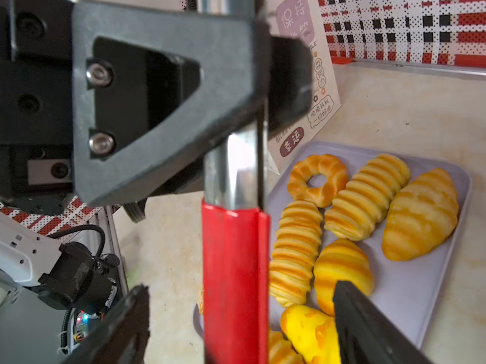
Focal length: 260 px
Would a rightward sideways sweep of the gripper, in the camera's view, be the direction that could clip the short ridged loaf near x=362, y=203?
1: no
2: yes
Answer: 2
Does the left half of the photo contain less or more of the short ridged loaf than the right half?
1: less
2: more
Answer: 1
